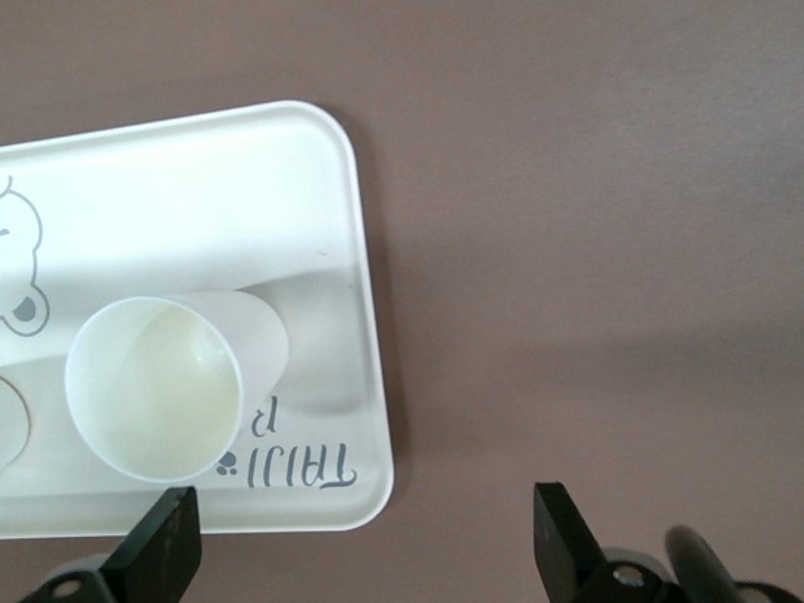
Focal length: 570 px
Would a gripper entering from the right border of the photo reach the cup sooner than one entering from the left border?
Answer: No.
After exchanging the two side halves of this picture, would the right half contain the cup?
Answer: Yes.
